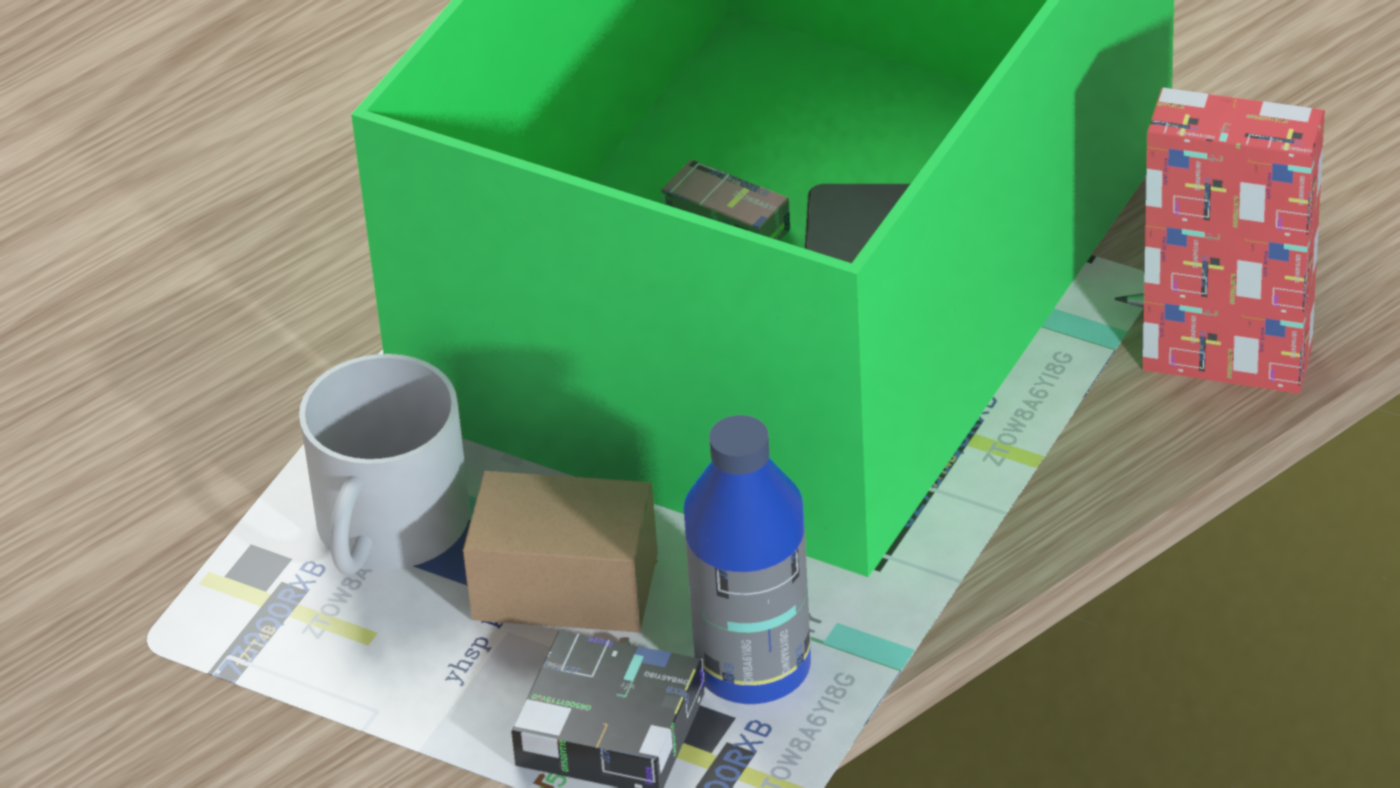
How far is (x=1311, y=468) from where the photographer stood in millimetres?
3697

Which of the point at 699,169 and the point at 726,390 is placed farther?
the point at 699,169

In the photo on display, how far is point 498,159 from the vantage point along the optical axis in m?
2.409

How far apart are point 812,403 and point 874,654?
0.140 meters

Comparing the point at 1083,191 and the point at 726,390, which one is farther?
the point at 1083,191

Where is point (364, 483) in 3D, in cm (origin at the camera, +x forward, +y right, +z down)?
(246.0, -17.9, 4.8)

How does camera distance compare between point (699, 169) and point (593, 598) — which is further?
point (699, 169)

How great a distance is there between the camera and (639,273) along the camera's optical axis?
2411 mm

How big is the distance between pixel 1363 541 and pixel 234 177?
1.219 metres

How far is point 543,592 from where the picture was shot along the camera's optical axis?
8.033 ft

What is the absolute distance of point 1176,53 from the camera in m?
2.788

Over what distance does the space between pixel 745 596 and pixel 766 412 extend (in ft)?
0.390

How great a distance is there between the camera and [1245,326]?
8.344 feet

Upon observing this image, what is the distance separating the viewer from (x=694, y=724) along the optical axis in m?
2.410

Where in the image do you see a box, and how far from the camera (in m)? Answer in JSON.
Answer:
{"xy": [561, 551], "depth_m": 2.429}

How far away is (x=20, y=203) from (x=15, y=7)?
0.189 m

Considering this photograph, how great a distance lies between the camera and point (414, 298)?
8.254ft

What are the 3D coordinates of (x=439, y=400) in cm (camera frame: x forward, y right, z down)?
(251.0, -14.2, 0.4)
